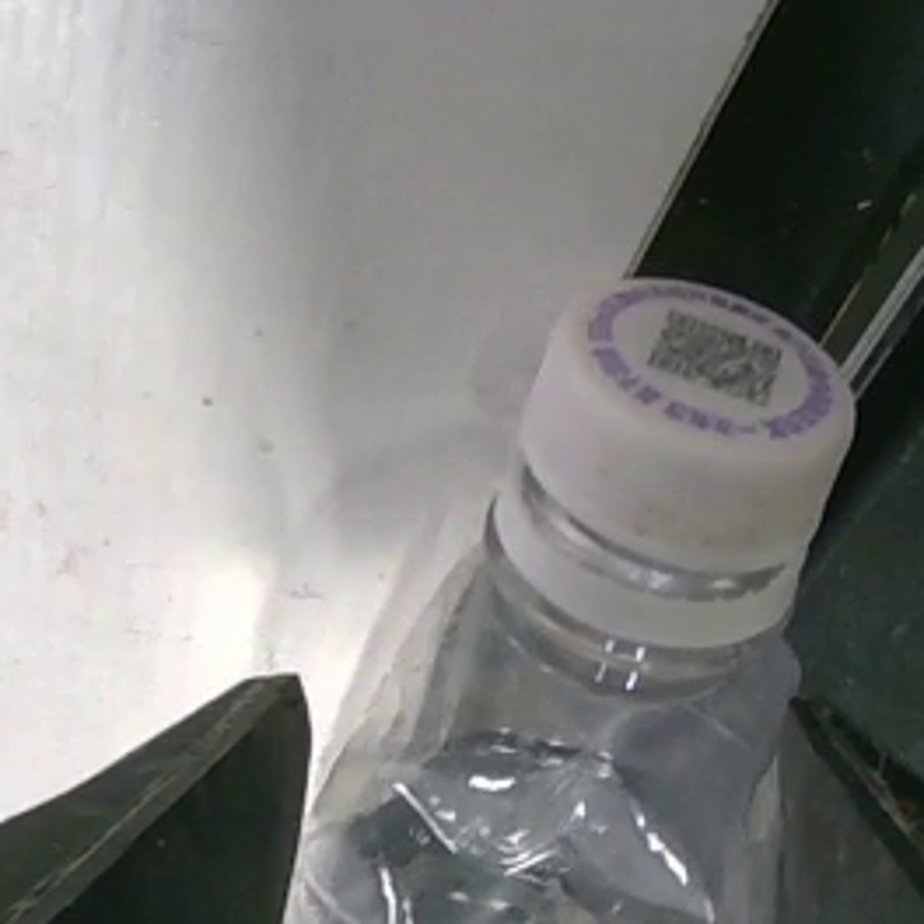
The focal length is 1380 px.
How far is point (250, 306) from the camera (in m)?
0.137
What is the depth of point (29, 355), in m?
0.142
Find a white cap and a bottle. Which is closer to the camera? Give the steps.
White cap: at (684, 432), depth ≈ 11.6 cm
Bottle: at (530, 911), depth ≈ 14.0 cm
Compare the depths: 11.6 < 14.0
Closer to the camera: white cap
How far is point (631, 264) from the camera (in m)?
0.134
